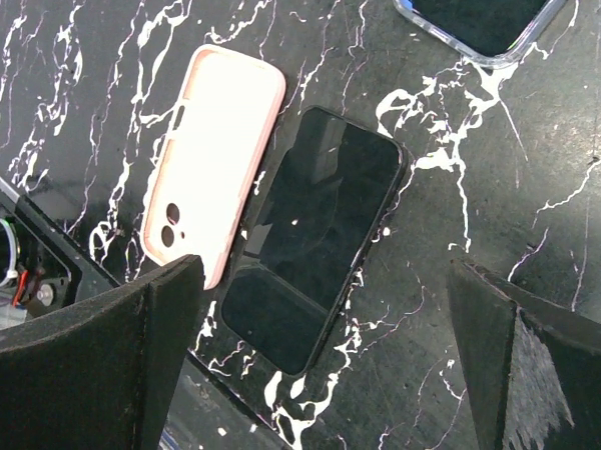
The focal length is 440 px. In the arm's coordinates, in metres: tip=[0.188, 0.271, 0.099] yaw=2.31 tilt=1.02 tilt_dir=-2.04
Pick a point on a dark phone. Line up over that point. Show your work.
Dark phone: at (481, 4)
Going straight down, the gripper lands at: (413, 254)
Gap right in the image ≈ 0.041 m
Gap up in the image ≈ 0.116 m
Image right, in the arm's axes = (cos(yaw), sin(yaw)) = (cos(2.31), sin(2.31)) = (-0.674, 0.739)
Image up, in the arm's axes = (-sin(yaw), cos(yaw)) = (-0.739, -0.674)
Move = gap right × image right + gap up × image up = 0.041 × (-0.674, 0.739) + 0.116 × (-0.739, -0.674) = (-0.113, -0.048) m
New position = tip + move = (0.188, 0.271) + (-0.113, -0.048) = (0.075, 0.223) m
Length of the move = √((-0.113)² + (-0.048)²) = 0.123 m
Lined up before the move (within 0.02 m)? 0.123 ≥ 0.02, so no
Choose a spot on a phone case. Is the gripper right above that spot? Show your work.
Phone case: at (502, 60)
Going straight down, the gripper lands at: (413, 254)
Gap right in the image ≈ 0.048 m
Gap up in the image ≈ 0.087 m
Image right, in the arm's axes = (cos(yaw), sin(yaw)) = (cos(2.31), sin(2.31)) = (-0.674, 0.739)
Image up, in the arm's axes = (-sin(yaw), cos(yaw)) = (-0.739, -0.674)
Move = gap right × image right + gap up × image up = 0.048 × (-0.674, 0.739) + 0.087 × (-0.739, -0.674) = (-0.097, -0.023) m
New position = tip + move = (0.188, 0.271) + (-0.097, -0.023) = (0.091, 0.248) m
Length of the move = √((-0.097)² + (-0.023)²) = 0.100 m
Lined up (within 0.02 m)? 0.100 ≥ 0.02, so no
